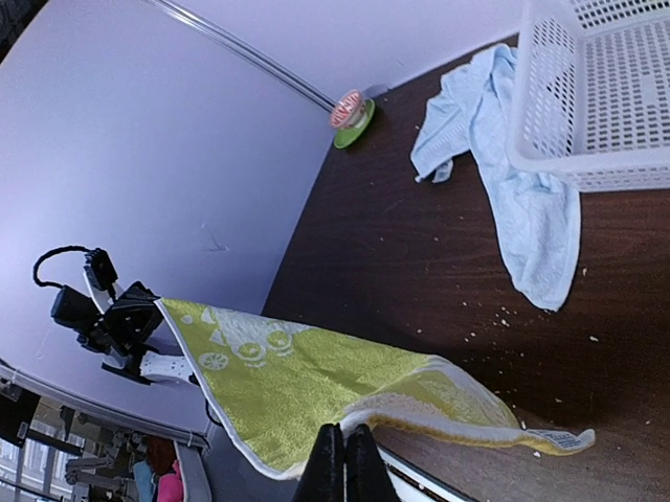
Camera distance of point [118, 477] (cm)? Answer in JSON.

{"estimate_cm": 98.0}

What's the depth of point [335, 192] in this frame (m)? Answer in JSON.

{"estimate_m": 0.812}

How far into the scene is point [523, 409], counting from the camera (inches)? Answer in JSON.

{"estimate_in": 11.2}

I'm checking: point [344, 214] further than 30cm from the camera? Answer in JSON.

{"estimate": true}

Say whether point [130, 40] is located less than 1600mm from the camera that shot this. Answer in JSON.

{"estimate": true}

